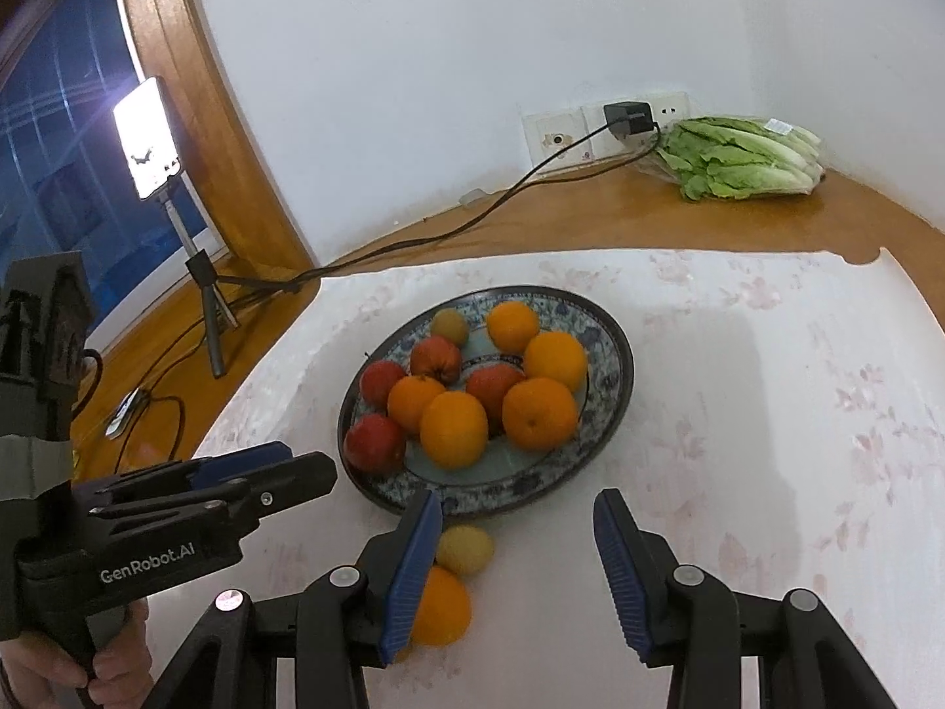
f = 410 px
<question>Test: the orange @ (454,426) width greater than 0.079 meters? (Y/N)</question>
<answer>N</answer>
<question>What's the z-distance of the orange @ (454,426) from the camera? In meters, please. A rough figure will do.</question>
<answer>It's roughly 0.18 meters from the lens.</answer>
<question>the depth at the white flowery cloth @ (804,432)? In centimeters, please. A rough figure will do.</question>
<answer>It's 17 centimeters away.</answer>
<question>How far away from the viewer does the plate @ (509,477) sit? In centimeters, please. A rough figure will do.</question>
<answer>Roughly 19 centimeters from the viewpoint.</answer>
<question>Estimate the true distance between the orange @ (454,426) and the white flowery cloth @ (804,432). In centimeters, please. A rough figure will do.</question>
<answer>Around 18 centimeters.</answer>
